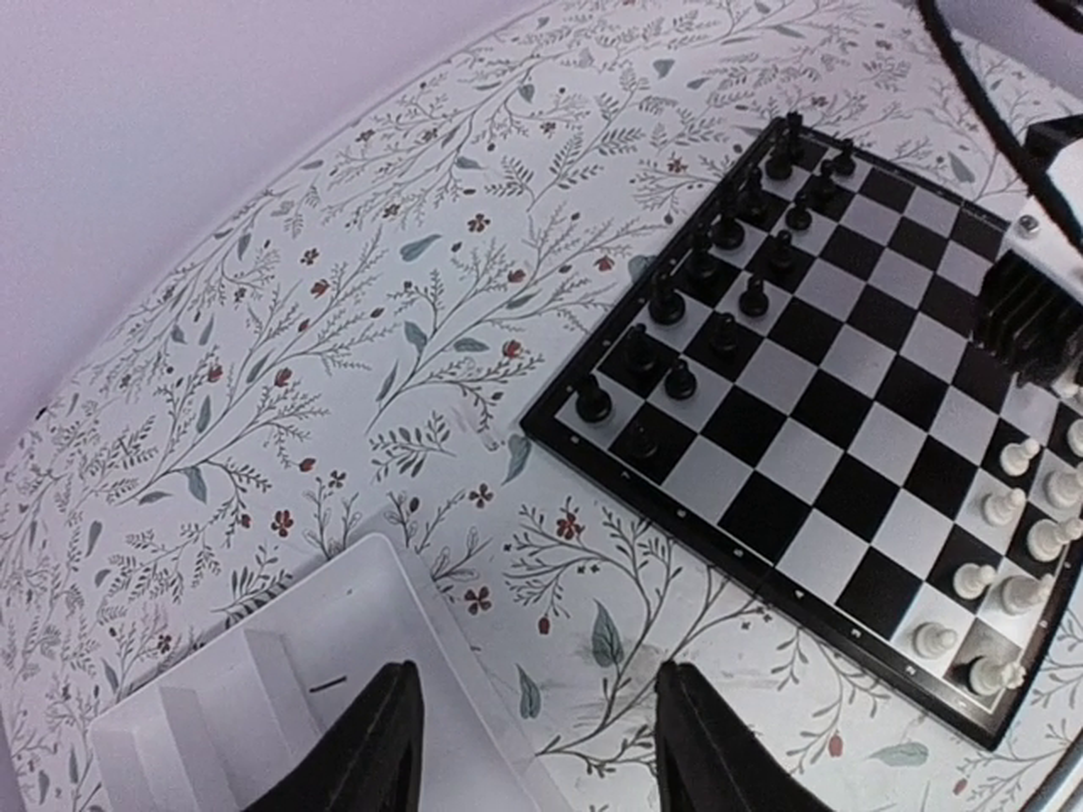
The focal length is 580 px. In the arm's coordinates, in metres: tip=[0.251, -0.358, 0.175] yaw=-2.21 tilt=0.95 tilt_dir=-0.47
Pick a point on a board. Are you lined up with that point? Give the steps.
Board: pixel (824, 466)
Going straight down, the gripper lands at: (623, 679)
Gap right in the image: about 0.099 m
Gap up in the image: about 0.086 m
Image right, in the arm's axes = (cos(yaw), sin(yaw)) = (cos(-2.21), sin(-2.21)) = (-0.597, -0.803)
Image up, in the arm's axes = (-sin(yaw), cos(yaw)) = (0.803, -0.597)
Move = gap right * image right + gap up * image up = 0.099 * (-0.597, -0.803) + 0.086 * (0.803, -0.597) = (0.010, -0.131) m
Target = tip + move = (0.251, -0.358) + (0.010, -0.131) = (0.261, -0.489) m
Distance to move = sqrt(0.010^2 + (-0.131)^2) = 0.131 m
Lined up (within 0.02 m)? 0.131 >= 0.02, so no
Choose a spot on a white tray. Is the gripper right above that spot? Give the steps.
White tray: pixel (208, 736)
Going straight down, the gripper lands at: (623, 679)
Gap right in the image: about -0.241 m
Gap up in the image: about -0.053 m
Image right, in the arm's axes = (cos(yaw), sin(yaw)) = (cos(-2.21), sin(-2.21)) = (-0.597, -0.803)
Image up, in the arm's axes = (-sin(yaw), cos(yaw)) = (0.803, -0.597)
Move = gap right * image right + gap up * image up = -0.241 * (-0.597, -0.803) + (-0.053) * (0.803, -0.597) = (0.101, 0.225) m
Target = tip + move = (0.251, -0.358) + (0.101, 0.225) = (0.352, -0.133) m
Distance to move = sqrt(0.101^2 + 0.225^2) = 0.247 m
Lined up (within 0.02 m)? 0.247 >= 0.02, so no
